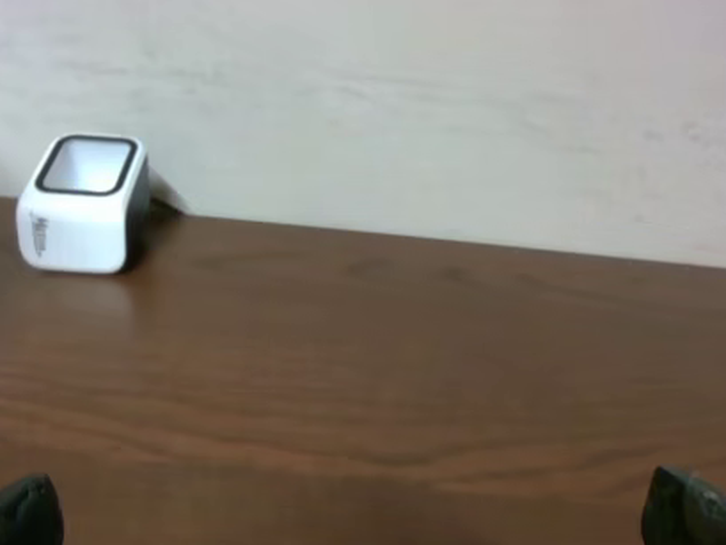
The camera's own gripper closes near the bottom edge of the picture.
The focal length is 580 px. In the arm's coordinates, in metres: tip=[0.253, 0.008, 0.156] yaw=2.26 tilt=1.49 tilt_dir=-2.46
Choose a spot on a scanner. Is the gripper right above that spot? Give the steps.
Scanner: at (84, 206)
Spot straight below the gripper: below the image
Gap right in the image: about -0.202 m
Gap up in the image: about 0.370 m
Image right, in the arm's axes = (cos(yaw), sin(yaw)) = (cos(2.26), sin(2.26)) = (-0.636, 0.772)
Image up, in the arm's axes = (-sin(yaw), cos(yaw)) = (-0.772, -0.636)
Move = gap right * image right + gap up * image up = -0.202 * (-0.636, 0.772) + 0.370 * (-0.772, -0.636) = (-0.157, -0.391) m
Goal = tip + move = (0.253, 0.008) + (-0.157, -0.391) = (0.096, -0.383) m
Distance to move = sqrt((-0.157)^2 + (-0.391)^2) = 0.421 m
Lined up (within 0.02 m)? 0.421 >= 0.02, so no
